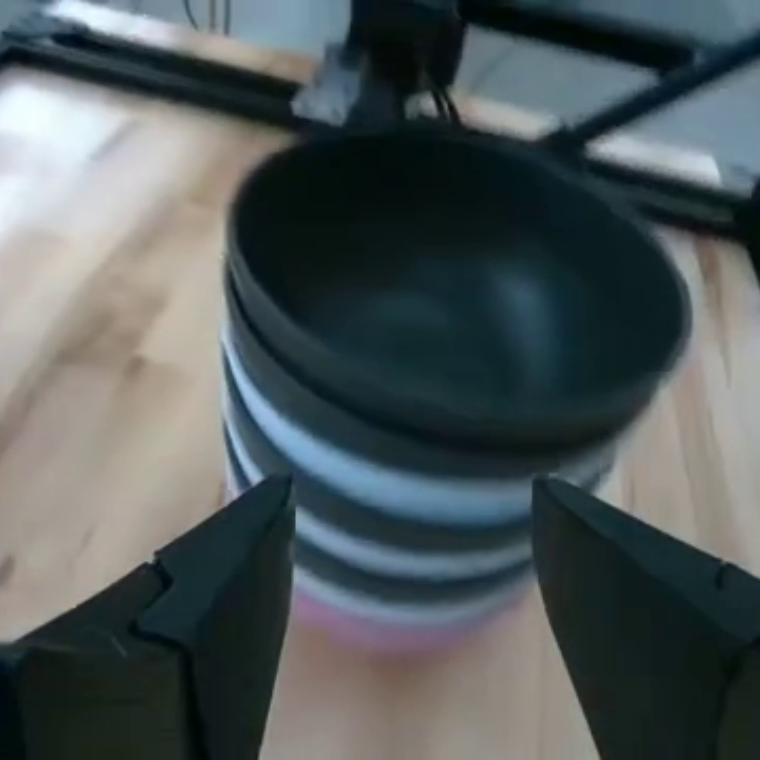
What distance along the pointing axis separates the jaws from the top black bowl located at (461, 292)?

The axial distance from the jaws to the top black bowl located at (461, 292) is 18.4cm.

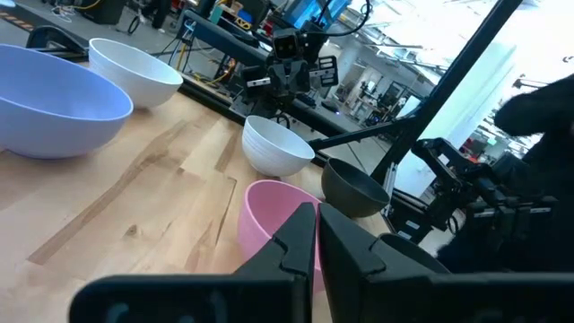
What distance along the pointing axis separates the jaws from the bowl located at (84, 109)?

The axial distance from the jaws to the bowl located at (84, 109) is 23.2cm.

